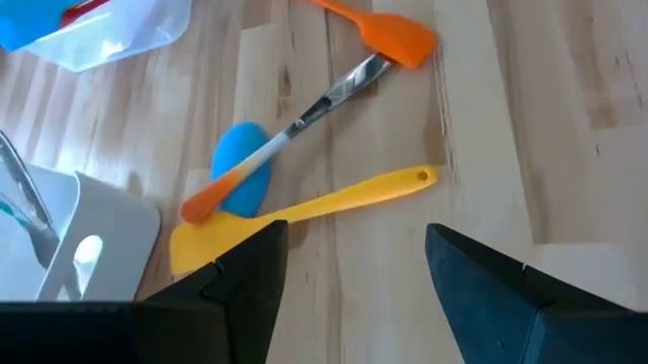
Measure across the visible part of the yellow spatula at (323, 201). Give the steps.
Physical span ≈ 20.4 cm
Edge pixels: (170, 252), (430, 166)
Apparent span = √((430 - 170)² + (252 - 166)²) = 274 px
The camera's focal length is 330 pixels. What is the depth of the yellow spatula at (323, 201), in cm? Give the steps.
Distance from the camera = focal length · physical span / apparent span = 330 · 20.4 / 274 = 24.6 cm
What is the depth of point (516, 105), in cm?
22.3
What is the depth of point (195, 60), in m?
0.336
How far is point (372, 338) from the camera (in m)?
0.211
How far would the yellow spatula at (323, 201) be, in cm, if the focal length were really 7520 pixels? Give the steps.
Distance from the camera = focal length · physical span / apparent span = 7520 · 20.4 / 274 = 559.9 cm
